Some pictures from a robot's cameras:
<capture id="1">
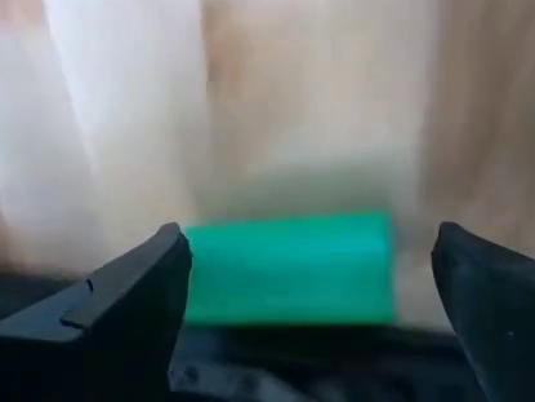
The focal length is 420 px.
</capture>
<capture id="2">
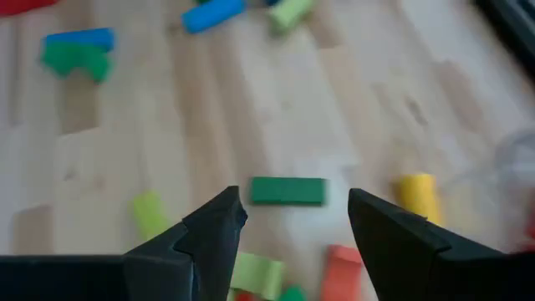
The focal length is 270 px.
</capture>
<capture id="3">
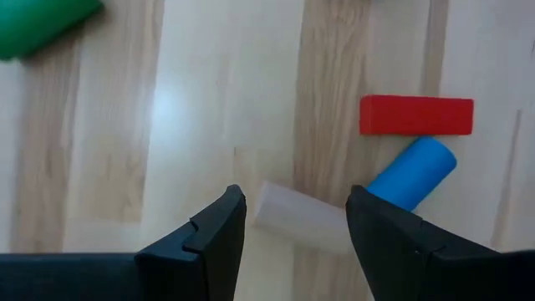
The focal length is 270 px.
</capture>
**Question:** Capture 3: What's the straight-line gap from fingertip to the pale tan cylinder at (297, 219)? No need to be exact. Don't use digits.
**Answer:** Sixty-eight millimetres.

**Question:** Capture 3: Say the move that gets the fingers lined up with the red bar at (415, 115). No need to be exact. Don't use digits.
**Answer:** Eighty-five millimetres right / eighteen millimetres up.

